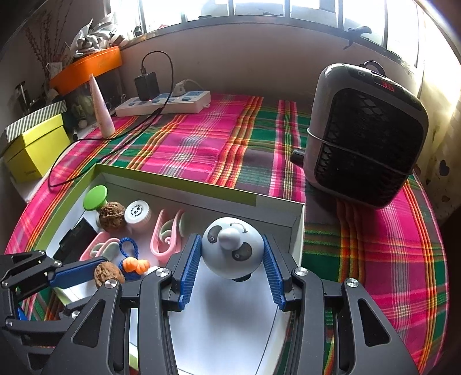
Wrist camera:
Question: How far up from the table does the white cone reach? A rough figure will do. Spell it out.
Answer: Eleven centimetres

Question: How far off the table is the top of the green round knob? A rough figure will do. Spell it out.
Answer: Three centimetres

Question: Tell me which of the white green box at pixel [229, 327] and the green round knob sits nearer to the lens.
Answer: The white green box

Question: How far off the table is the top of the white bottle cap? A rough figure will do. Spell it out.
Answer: Two centimetres

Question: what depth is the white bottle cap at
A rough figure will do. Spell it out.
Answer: Fourteen centimetres

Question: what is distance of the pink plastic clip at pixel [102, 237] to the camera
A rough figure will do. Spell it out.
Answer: Thirteen centimetres

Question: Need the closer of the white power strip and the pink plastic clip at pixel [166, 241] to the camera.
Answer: The pink plastic clip

